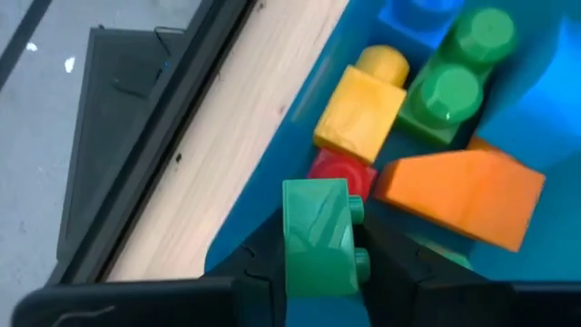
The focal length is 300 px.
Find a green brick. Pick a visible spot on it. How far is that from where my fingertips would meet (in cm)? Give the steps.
Where the fingertips would meet: pixel (320, 218), depth: about 11.0 cm
Green brick: pixel (320, 238), depth: about 7.9 cm
Forward = object depth - fingertip depth = 7.9 - 11.0 = -3.1 cm
Right of the fingertips: about -0.3 cm
Down from the fingertips: about 0.0 cm
Straight-line distance = sqrt(forward^2 + right^2 + down^2) = sqrt((-3.1)^2 + (-0.3)^2 + 0.0^2) = 3.1 cm
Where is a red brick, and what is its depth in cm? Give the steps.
Location: (340, 171)
Edges: (314, 161), (371, 184)
Size in the image = sqrt((371 - 314)^2 + (184 - 161)^2) = 61 px
Physical size: about 2.8 cm
Depth = focal length * physical size / size in the image = 300 * 2.8 / 61 = 13.8 cm
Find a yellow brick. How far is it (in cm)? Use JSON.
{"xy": [362, 112], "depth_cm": 13.4}
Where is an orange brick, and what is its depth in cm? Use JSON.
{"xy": [463, 193], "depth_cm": 12.8}
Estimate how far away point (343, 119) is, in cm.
13.4
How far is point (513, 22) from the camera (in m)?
0.139
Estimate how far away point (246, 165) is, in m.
0.169
